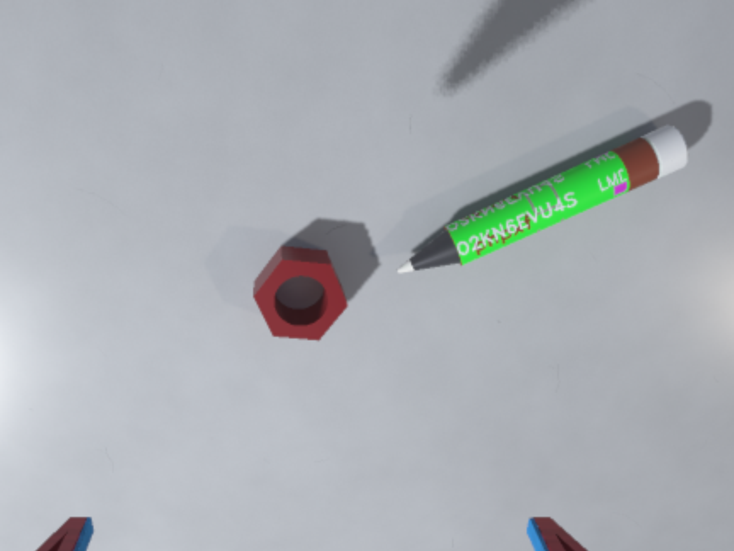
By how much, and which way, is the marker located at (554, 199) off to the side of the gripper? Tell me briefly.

Roughly 3.6 in to the right.

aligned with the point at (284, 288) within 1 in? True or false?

True

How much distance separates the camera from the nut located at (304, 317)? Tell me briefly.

Around 10.3 in.

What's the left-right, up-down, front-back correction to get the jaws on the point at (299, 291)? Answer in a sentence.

Travel 0.1 in to the left, 0.3 in up and 5.1 in forward.

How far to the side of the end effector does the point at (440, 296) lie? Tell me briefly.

Looks like 2.3 in to the right.

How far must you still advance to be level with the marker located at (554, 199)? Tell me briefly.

About 4.6 in.

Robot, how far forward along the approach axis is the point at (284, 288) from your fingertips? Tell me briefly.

The point at (284, 288) is 5.1 in ahead.

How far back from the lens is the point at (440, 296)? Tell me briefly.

It's about 10.6 in away.

